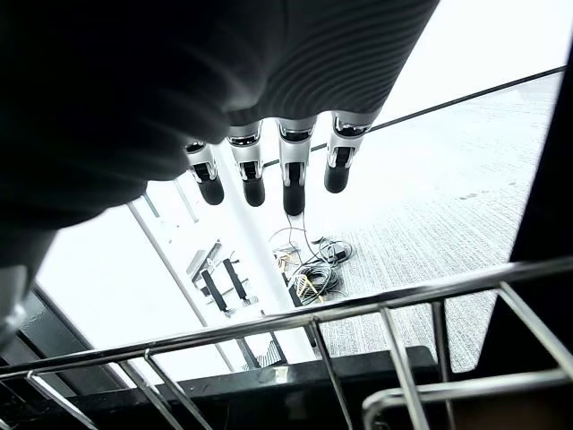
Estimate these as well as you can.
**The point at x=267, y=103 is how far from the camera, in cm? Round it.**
8 cm.

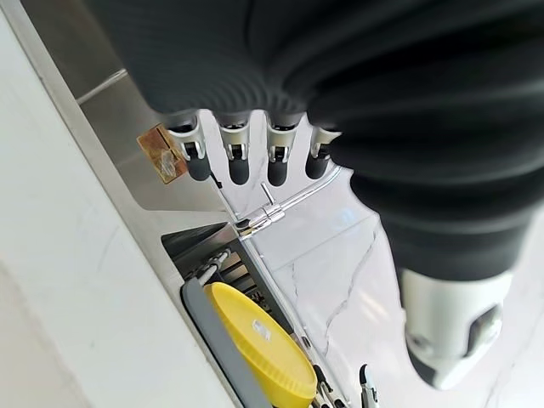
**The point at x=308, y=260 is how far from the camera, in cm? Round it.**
68 cm.

